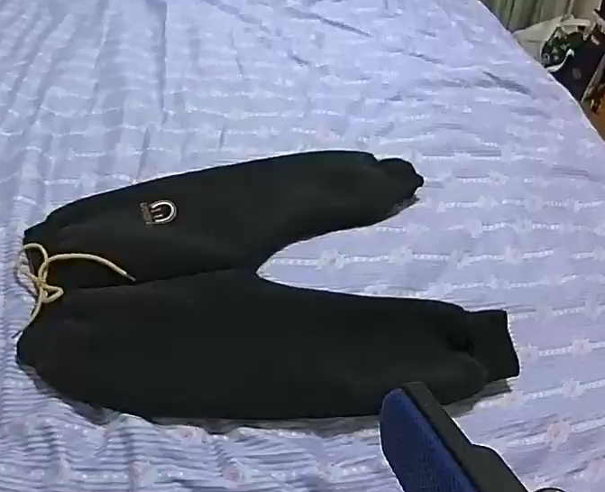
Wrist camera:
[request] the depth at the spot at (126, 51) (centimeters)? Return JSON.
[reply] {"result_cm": 94.1}
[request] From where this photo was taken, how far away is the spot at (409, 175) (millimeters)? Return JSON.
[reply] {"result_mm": 755}
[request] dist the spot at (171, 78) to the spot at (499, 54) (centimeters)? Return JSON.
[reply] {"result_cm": 77.9}
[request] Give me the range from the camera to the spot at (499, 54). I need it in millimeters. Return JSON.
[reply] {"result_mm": 1202}
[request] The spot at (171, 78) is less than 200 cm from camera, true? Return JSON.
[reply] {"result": true}
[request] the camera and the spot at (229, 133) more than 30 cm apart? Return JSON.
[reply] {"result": true}
